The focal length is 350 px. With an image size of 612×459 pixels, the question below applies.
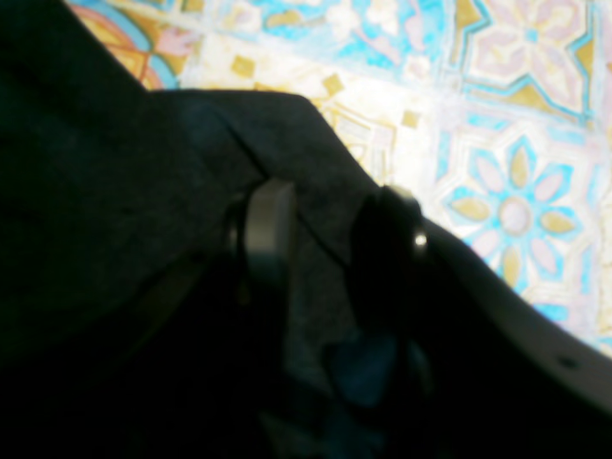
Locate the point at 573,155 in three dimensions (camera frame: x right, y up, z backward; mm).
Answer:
(126, 35, -155)

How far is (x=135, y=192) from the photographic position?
0.354 ft

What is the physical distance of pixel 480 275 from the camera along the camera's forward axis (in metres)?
0.072

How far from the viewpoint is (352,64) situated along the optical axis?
13.5 cm

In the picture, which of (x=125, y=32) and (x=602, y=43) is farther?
(x=602, y=43)

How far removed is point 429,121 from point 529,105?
53mm

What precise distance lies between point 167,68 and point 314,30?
0.184 feet

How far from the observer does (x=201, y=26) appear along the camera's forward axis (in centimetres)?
12.7

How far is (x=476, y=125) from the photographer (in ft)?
0.473

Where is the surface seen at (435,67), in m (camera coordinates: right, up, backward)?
(0.054, 0.068, -0.142)

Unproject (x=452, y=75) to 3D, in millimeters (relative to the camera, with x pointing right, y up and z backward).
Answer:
(62, 65, -144)

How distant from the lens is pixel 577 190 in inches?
6.08

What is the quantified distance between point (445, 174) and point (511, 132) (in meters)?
0.039

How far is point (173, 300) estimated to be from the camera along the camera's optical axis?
0.230ft

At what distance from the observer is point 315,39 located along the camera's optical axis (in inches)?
5.26

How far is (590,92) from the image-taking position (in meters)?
0.161

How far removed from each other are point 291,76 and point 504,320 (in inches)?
4.26

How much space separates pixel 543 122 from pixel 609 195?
51 mm

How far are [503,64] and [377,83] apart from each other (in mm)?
64
